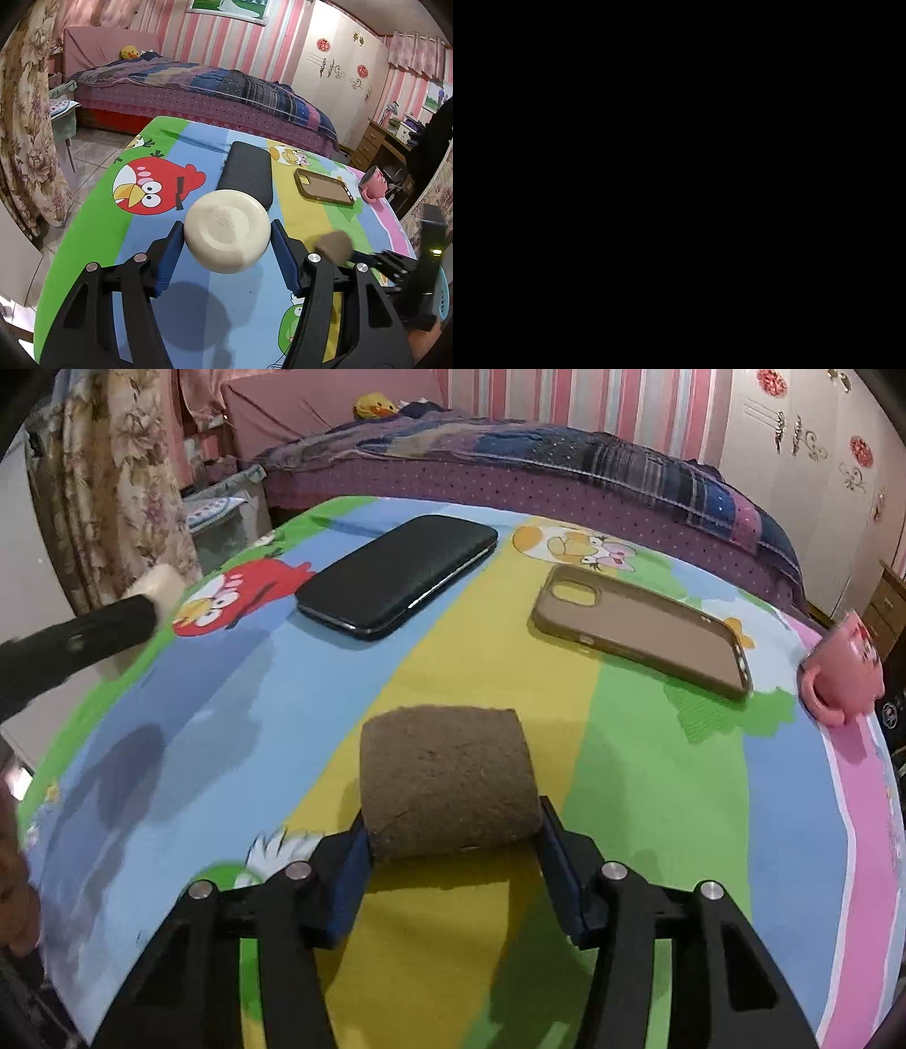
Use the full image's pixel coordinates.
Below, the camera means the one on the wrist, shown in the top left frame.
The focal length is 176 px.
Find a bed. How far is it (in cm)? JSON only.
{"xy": [198, 88], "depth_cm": 92.2}
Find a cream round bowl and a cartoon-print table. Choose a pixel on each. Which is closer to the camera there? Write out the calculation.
Cream round bowl: at (226, 230), depth: about 10.6 cm
Cartoon-print table: at (93, 227), depth: about 14.9 cm
Compare the depths: 10.6 < 14.9
Answer: cream round bowl
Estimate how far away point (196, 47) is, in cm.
226.5
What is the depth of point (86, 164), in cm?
85.0
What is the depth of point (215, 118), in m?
1.005
